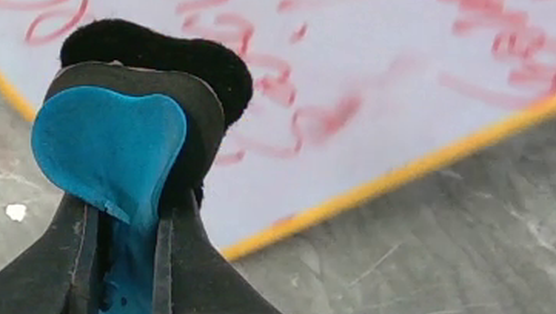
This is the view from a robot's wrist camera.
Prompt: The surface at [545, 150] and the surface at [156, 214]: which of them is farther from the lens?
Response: surface at [545, 150]

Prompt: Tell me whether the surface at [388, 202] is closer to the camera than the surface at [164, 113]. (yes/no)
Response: No

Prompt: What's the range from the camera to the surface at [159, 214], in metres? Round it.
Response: 0.12

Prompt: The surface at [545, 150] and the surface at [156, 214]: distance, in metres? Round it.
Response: 0.24

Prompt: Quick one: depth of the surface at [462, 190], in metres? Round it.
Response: 0.32

